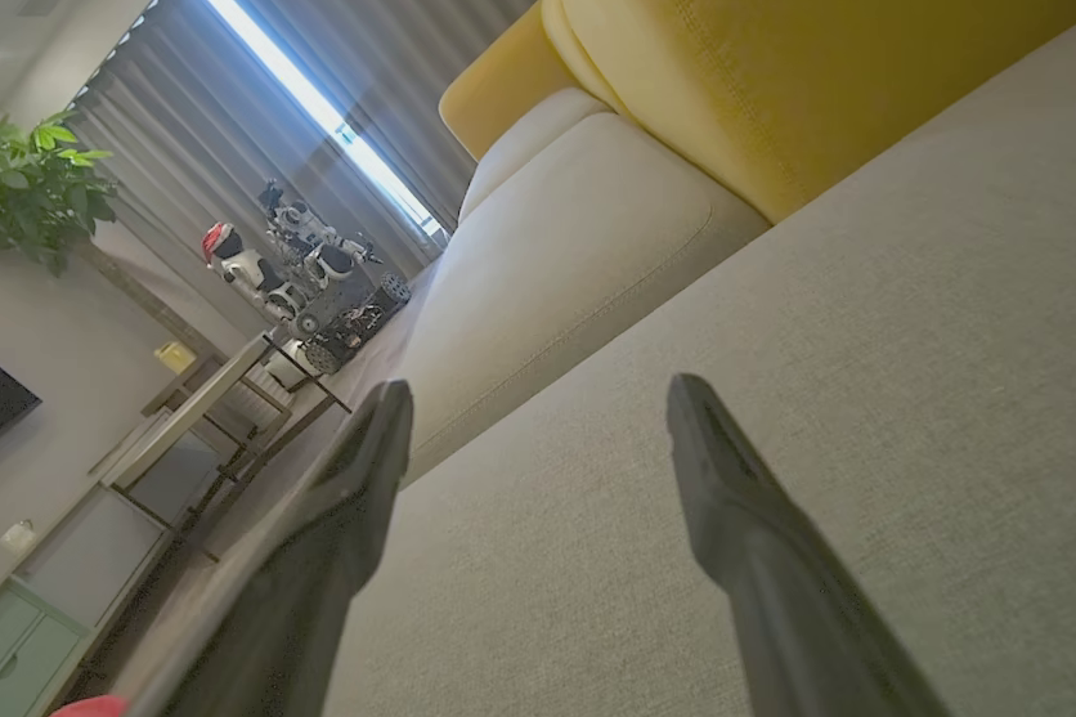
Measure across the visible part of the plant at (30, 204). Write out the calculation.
True size ≈ 62.8 cm
Opposite edges: (25, 132), (34, 260)
Size in pixels = √((34 − 25)² + (260 − 132)²) = 128 px
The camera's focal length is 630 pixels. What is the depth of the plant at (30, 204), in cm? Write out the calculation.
Distance from the camera = focal length × true size / size in pixels = 630 × 62.8 / 128 = 309.1 cm
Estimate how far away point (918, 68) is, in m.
0.52
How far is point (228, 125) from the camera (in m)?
3.71
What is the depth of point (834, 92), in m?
0.53
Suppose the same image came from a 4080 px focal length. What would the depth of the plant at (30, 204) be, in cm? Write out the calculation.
Distance from the camera = focal length × true size / size in pixels = 4080 × 62.8 / 128 = 2001.8 cm
